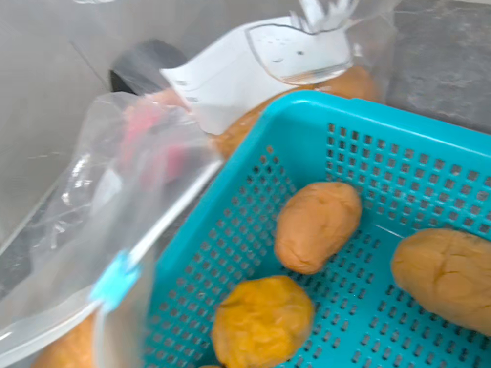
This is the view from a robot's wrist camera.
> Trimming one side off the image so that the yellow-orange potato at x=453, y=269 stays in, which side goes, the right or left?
left
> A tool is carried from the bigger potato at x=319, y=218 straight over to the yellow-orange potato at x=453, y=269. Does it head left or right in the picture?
right
